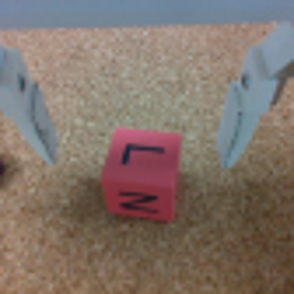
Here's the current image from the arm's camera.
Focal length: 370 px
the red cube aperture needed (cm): 3.3
